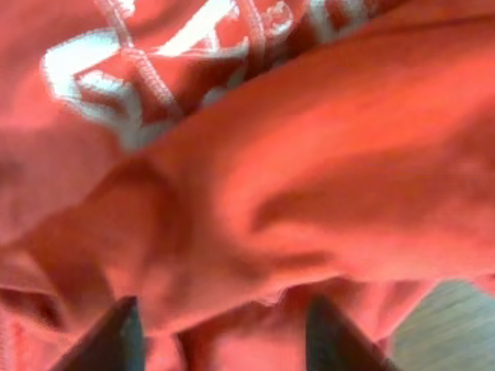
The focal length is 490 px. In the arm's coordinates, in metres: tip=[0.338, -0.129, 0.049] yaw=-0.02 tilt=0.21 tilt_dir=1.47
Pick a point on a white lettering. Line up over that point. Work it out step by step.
White lettering: at (203, 14)
Spot straight below the gripper: (223, 247)
Gap right in the image ≈ -0.005 m
Gap up in the image ≈ 0.058 m
Image right, in the arm's axes = (cos(yaw), sin(yaw)) = (cos(-0.02), sin(-0.02)) = (1.000, -0.020)
Image up, in the arm's axes = (-sin(yaw), cos(yaw)) = (0.020, 1.000)
Move = gap right * image right + gap up * image up = -0.005 * (1.000, -0.020) + 0.058 * (0.020, 1.000) = (-0.004, 0.058) m
Target = tip + move = (0.338, -0.129) + (-0.004, 0.058) = (0.334, -0.071) m
Distance to move = sqrt((-0.004)^2 + 0.058^2) = 0.058 m
Already lined up (within 0.02 m)? 0.058 >= 0.02, so no
